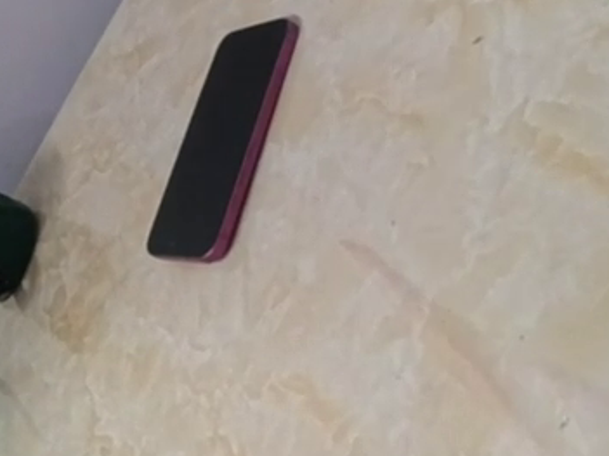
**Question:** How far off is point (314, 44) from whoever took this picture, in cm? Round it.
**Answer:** About 47 cm.

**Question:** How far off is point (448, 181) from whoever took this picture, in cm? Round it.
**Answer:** About 36 cm.

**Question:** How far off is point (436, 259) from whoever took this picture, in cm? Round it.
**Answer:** About 35 cm.

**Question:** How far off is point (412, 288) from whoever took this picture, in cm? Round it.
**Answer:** About 36 cm.

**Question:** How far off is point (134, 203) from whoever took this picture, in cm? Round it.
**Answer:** About 57 cm.

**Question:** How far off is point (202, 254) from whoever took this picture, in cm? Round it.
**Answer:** About 46 cm.

